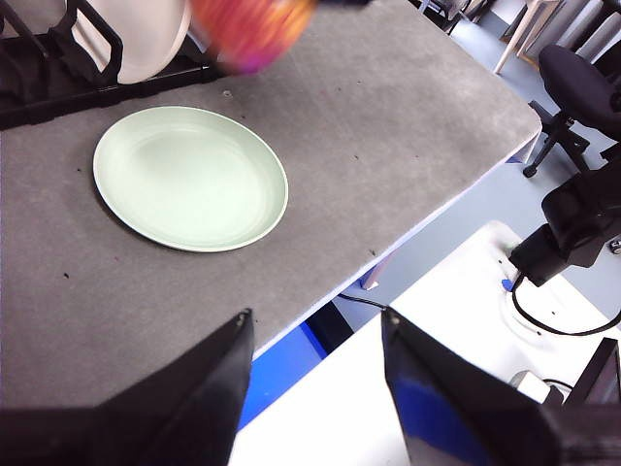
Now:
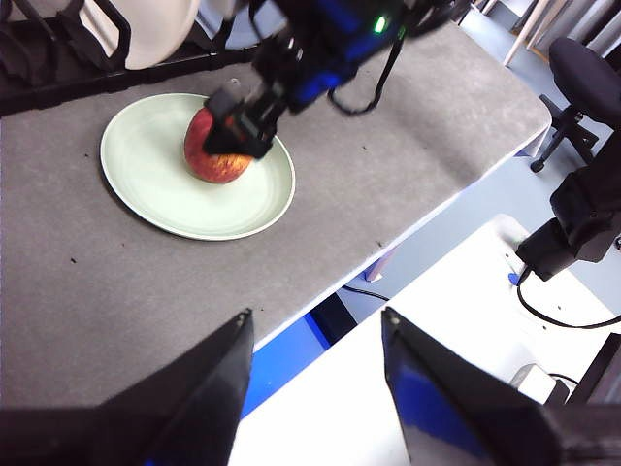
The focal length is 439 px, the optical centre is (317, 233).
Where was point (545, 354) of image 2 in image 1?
[540, 360]
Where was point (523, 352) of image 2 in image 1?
[517, 359]
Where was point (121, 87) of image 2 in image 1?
[114, 102]
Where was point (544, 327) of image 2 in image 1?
[539, 333]
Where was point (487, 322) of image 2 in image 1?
[482, 329]
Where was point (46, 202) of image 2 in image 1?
[38, 217]
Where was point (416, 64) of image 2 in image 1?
[407, 74]
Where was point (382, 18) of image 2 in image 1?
moved
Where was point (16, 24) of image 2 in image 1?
[8, 41]
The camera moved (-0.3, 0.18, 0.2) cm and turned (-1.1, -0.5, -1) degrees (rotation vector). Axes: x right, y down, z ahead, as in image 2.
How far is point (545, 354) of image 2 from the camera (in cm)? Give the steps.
In image 1: (540, 360)
Lens distortion: small
Without the rotation = (540, 360) rotated by (1.1, 0.5, 1) degrees = (541, 355)
Parallax in x = 541 - 545 = -4 px, too small to triangulate
Estimated depth ~ 52.5 cm
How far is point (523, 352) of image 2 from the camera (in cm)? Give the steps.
In image 1: (517, 359)
Lens distortion: small
Without the rotation = (517, 359) rotated by (1.1, 0.5, 1) degrees = (518, 354)
Parallax in x = 518 - 523 = -5 px, too small to triangulate
Estimated depth ~ 51.5 cm
